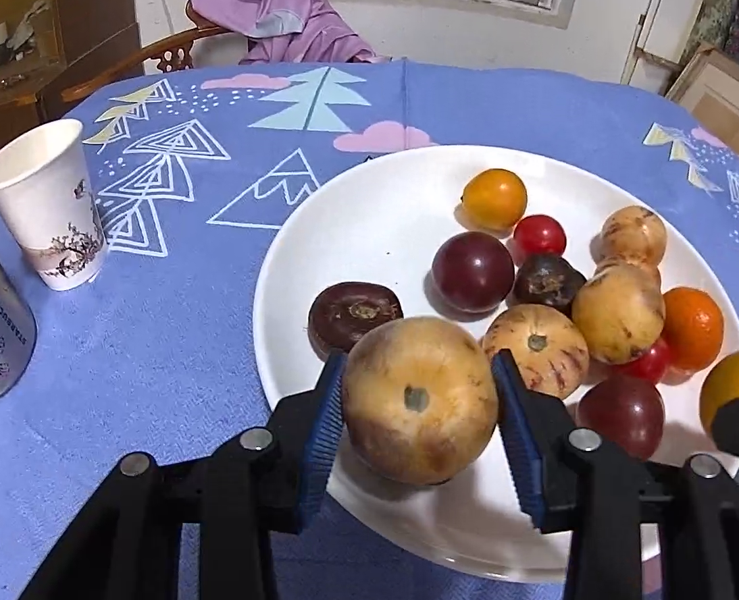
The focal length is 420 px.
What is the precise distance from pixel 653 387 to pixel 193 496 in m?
0.160

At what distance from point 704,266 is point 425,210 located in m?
0.185

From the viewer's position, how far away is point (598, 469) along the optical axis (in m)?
0.067

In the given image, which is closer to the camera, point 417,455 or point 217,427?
point 417,455

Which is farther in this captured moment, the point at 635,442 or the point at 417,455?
the point at 635,442

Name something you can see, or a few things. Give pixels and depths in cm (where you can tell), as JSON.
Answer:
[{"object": "paper cup", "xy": [47, 213]}, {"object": "tan round fruit", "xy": [419, 400], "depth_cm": 9.8}, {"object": "round blue-clothed table", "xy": [155, 354], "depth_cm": 19.0}, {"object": "white plate", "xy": [358, 213], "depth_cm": 23.2}]

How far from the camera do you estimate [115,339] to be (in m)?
0.193

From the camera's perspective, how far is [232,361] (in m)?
0.192

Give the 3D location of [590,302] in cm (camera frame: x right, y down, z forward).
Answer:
(9.3, 0.3, 15.8)

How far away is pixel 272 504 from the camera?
0.071 meters

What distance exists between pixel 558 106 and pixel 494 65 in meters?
0.936

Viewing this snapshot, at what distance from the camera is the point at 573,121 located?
0.376m

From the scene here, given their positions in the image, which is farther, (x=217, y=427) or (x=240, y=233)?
(x=240, y=233)

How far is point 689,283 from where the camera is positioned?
0.202 metres

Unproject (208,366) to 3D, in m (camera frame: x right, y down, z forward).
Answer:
(-0.078, 0.033, 0.189)

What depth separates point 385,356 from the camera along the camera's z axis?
0.341 feet

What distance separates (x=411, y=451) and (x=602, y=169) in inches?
13.38

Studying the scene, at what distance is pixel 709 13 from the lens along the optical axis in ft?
2.735
